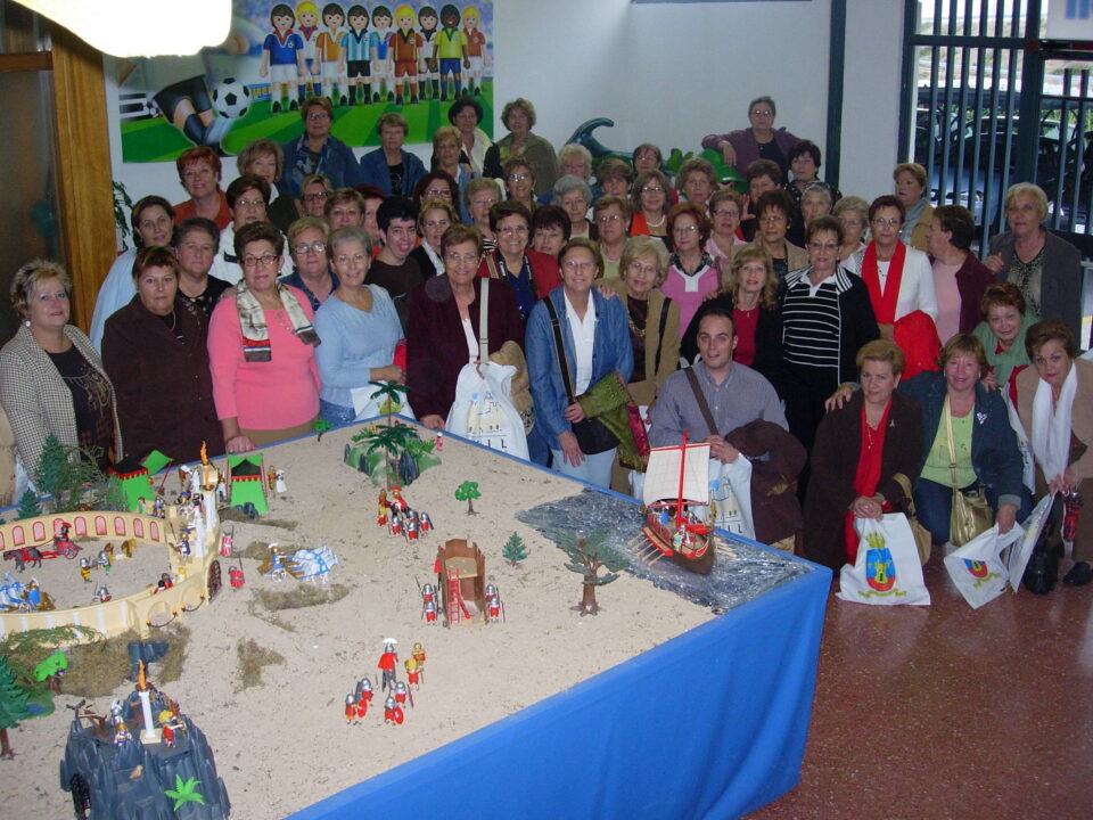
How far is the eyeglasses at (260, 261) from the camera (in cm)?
459.3
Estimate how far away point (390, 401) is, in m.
4.56
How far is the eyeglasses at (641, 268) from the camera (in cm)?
498.9
